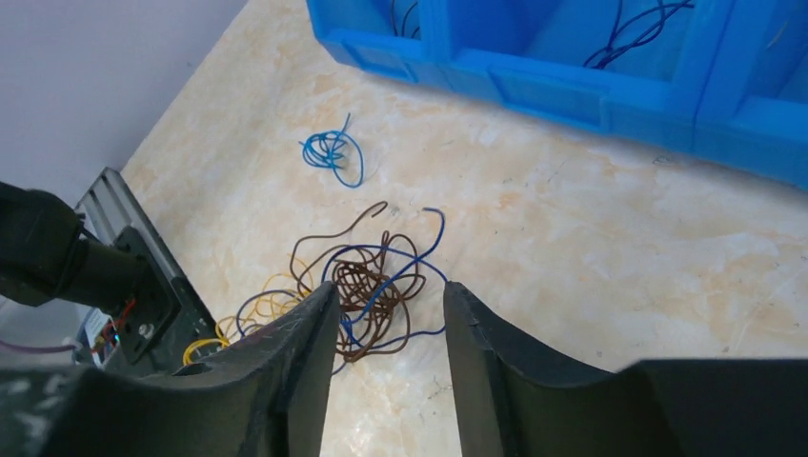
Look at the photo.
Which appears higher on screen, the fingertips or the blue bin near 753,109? In the frame, the blue bin near 753,109 appears higher than the fingertips.
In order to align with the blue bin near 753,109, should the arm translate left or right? Right, judging by the image.
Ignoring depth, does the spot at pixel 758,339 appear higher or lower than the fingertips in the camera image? In the camera image, the spot at pixel 758,339 appears lower than the fingertips.
